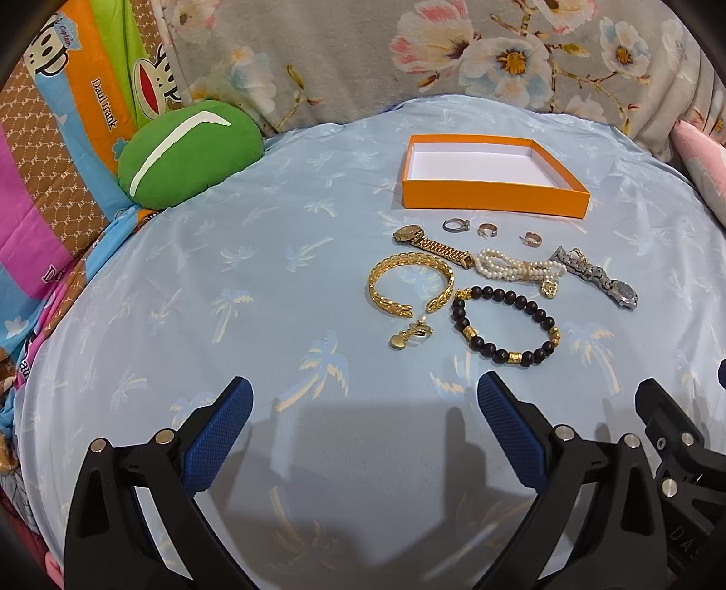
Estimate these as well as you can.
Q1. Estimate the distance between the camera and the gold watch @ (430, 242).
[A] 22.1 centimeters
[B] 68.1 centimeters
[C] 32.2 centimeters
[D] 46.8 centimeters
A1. A

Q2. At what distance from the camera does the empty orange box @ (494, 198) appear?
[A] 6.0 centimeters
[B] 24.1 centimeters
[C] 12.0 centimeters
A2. B

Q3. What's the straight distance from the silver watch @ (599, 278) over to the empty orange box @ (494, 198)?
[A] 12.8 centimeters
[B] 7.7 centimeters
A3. A

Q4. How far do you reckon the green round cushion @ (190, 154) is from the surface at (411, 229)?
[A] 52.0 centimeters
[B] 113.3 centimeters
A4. A

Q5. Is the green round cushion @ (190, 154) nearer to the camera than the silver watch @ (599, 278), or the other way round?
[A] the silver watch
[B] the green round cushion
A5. A

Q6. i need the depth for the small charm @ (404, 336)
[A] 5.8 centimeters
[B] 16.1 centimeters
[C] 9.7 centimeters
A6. B

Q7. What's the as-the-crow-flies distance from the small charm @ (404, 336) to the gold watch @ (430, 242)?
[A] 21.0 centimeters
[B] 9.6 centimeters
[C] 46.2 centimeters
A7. B

